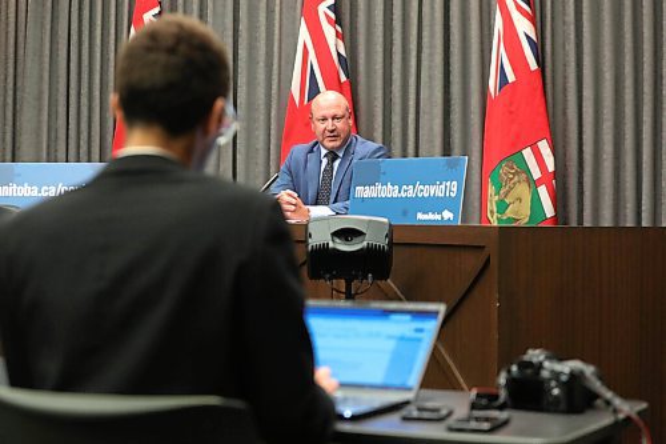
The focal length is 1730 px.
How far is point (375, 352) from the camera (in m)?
3.207
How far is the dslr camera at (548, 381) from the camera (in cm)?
310.4
